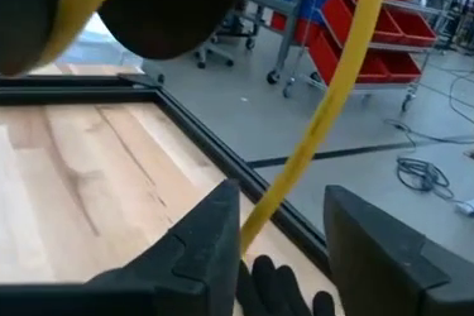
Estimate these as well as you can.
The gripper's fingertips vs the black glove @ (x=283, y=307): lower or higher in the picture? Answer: higher
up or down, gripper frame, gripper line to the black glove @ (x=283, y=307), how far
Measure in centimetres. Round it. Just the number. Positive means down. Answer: 19
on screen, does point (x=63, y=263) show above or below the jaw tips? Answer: below
